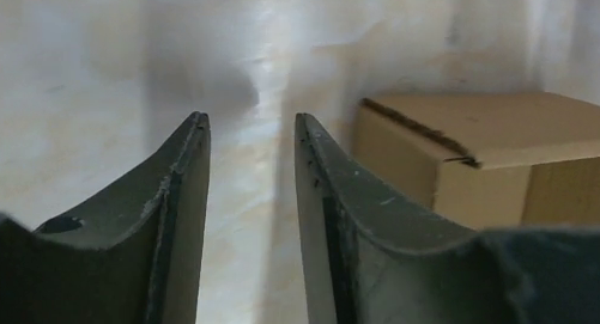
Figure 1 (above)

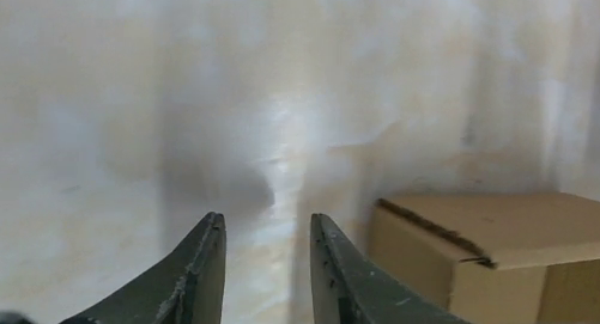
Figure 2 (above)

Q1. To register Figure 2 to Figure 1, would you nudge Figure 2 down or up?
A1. up

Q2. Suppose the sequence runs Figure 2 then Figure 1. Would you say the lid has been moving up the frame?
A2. yes

